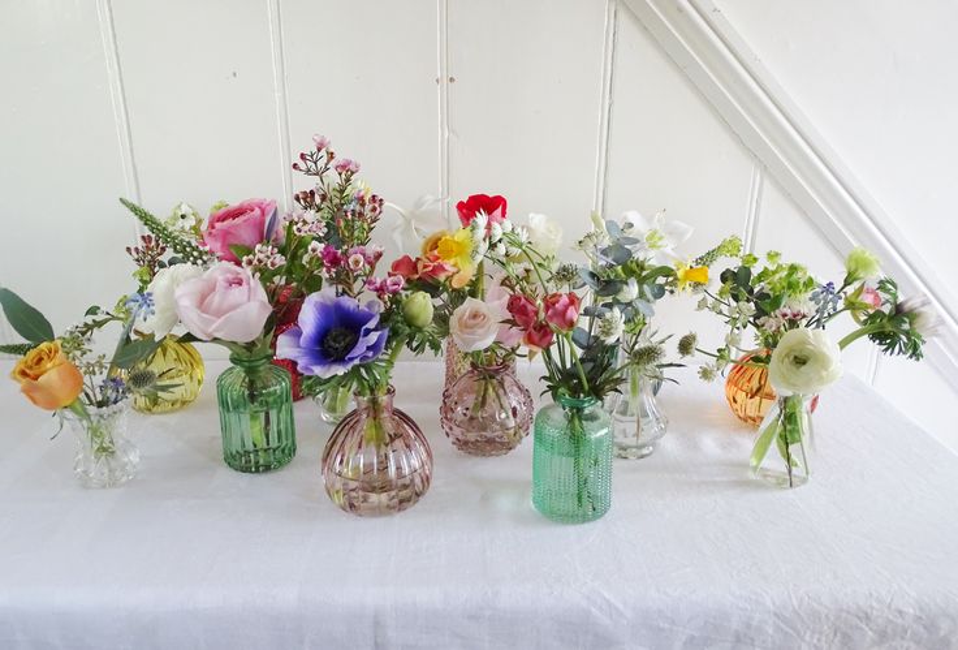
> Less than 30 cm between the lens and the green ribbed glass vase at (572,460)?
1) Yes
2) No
2
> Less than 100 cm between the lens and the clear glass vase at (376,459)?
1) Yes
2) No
1
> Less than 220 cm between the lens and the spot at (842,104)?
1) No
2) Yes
2
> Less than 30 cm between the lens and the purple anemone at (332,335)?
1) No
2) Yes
1
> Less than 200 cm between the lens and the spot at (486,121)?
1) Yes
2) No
1
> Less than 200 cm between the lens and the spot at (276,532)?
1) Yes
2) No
1
